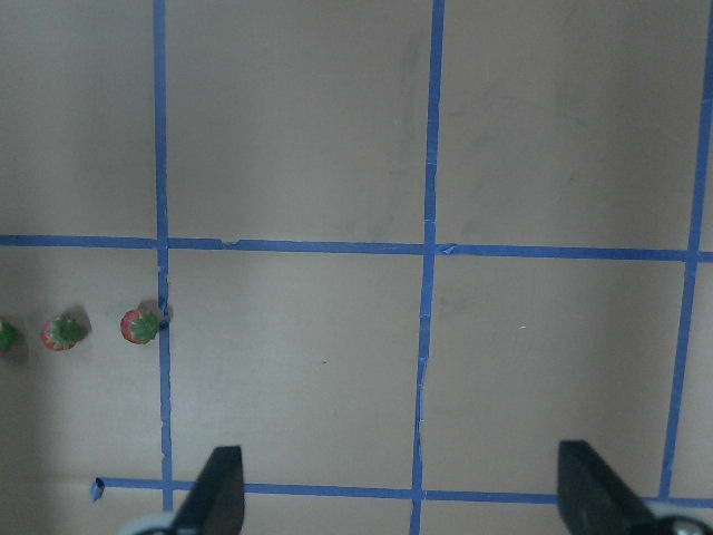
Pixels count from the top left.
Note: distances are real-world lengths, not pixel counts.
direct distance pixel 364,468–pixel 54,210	376 mm
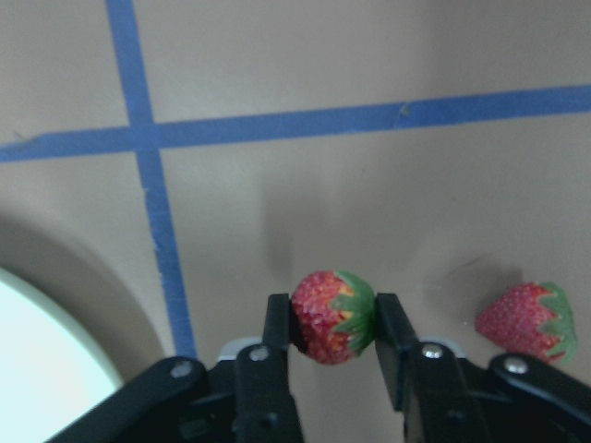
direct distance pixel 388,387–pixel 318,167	82 mm
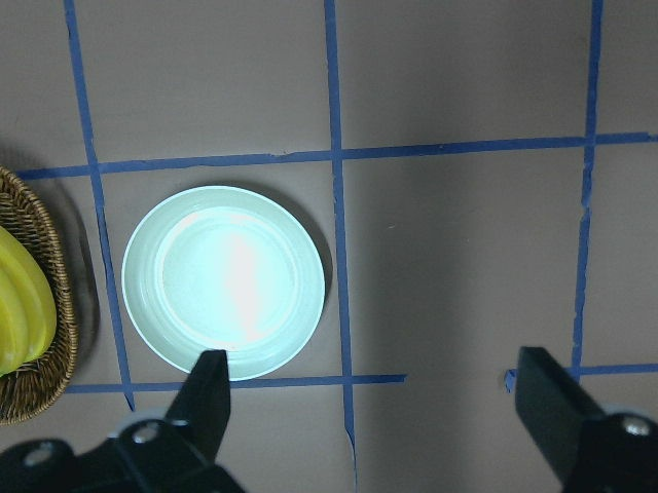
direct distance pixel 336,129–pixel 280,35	98 mm
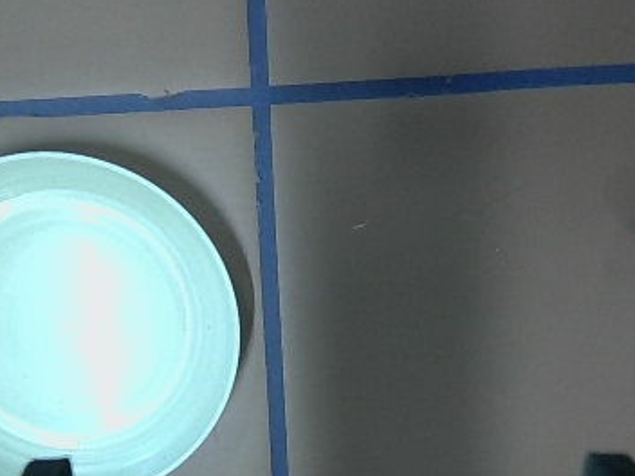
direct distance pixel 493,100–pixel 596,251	102 mm
